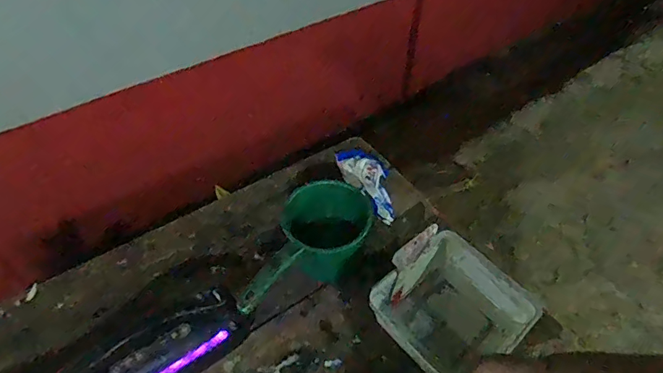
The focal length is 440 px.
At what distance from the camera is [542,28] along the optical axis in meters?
0.434

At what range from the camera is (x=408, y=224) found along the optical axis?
0.802 m

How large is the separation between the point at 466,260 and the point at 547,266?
0.166 meters

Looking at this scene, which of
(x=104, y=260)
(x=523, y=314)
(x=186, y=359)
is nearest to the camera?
(x=186, y=359)

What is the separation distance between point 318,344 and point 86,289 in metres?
0.382

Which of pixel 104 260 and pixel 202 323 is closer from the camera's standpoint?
pixel 202 323

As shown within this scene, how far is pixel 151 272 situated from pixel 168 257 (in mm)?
34

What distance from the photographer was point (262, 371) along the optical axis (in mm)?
640

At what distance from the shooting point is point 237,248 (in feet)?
2.598

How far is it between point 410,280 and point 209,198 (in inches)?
16.28

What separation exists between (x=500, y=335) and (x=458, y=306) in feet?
0.243

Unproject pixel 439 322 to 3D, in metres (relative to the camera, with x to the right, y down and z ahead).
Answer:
(0.169, 0.212, 0.678)

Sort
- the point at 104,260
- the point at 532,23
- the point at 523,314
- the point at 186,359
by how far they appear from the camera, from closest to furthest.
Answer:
the point at 532,23 < the point at 186,359 < the point at 523,314 < the point at 104,260

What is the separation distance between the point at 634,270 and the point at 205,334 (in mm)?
645

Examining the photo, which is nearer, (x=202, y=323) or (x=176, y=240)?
(x=202, y=323)

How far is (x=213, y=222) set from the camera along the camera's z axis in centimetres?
82.3

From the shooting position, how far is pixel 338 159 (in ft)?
2.824

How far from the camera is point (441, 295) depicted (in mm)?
698

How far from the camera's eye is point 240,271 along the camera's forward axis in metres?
0.755

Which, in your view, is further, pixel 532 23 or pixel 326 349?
pixel 326 349

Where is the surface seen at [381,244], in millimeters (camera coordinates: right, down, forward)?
(89, 103, 773)

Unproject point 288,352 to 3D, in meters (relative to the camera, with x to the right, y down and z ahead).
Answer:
(-0.061, 0.244, 0.660)

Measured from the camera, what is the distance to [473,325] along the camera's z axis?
0.675m
